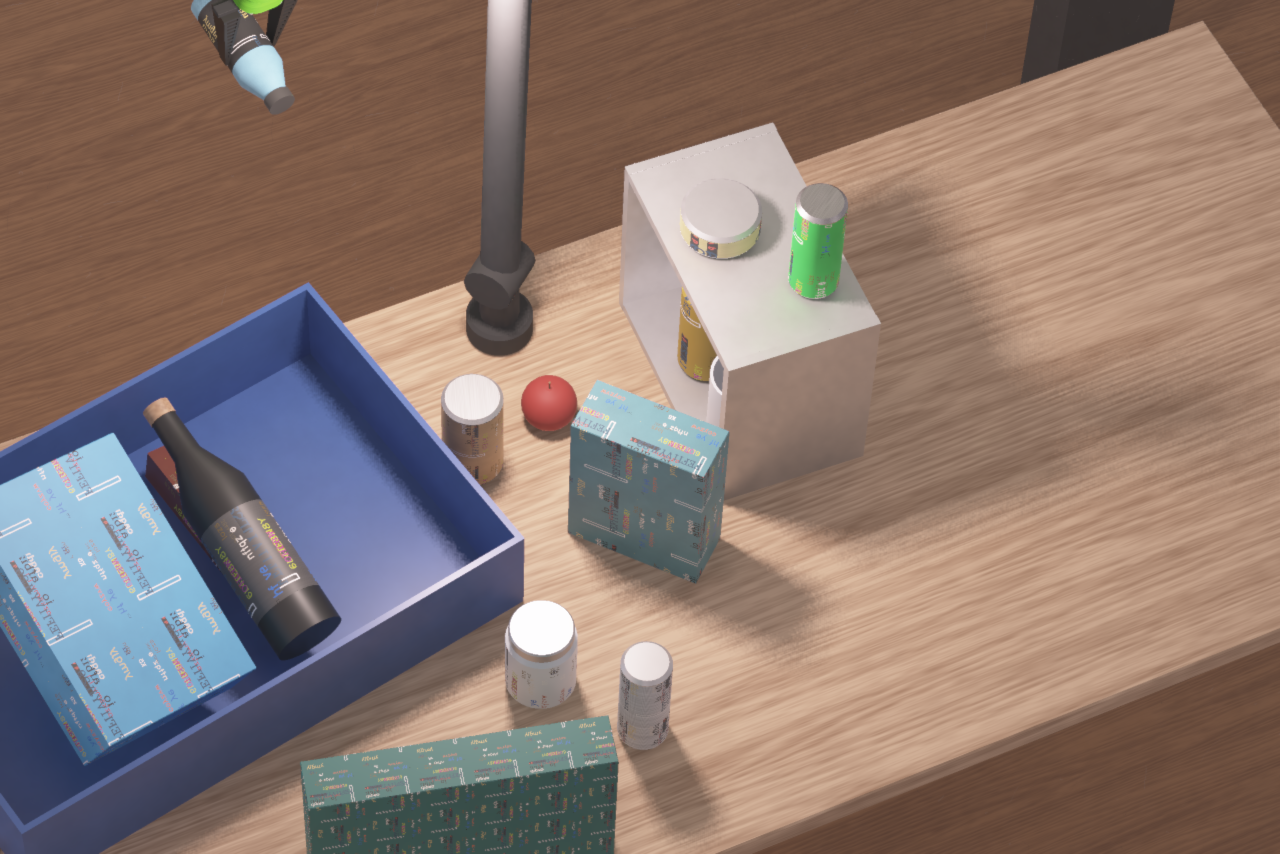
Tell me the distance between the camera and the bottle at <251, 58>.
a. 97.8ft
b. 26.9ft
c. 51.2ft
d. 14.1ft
d. 14.1ft
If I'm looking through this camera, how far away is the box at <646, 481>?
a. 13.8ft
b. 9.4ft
a. 13.8ft
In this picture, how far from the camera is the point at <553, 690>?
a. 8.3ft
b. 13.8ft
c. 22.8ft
b. 13.8ft
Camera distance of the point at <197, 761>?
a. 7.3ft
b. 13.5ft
b. 13.5ft
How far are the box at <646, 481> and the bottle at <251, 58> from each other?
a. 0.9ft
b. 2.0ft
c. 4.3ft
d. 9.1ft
b. 2.0ft
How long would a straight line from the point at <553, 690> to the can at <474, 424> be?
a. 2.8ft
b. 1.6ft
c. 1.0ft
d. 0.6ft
c. 1.0ft
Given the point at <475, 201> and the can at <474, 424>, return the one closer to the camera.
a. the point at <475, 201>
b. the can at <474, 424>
b. the can at <474, 424>
